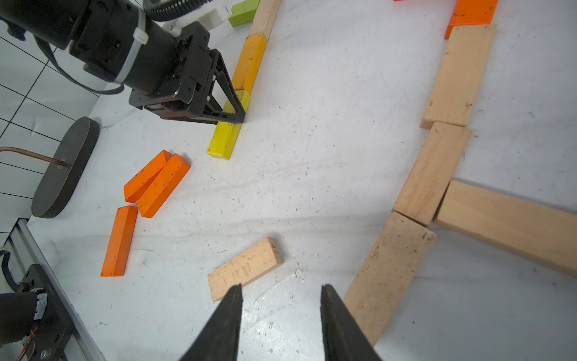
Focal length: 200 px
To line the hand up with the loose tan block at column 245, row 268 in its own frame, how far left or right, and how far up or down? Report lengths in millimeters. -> 34 mm to the left, 64 mm down
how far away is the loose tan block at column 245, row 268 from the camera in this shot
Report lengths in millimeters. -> 188 mm
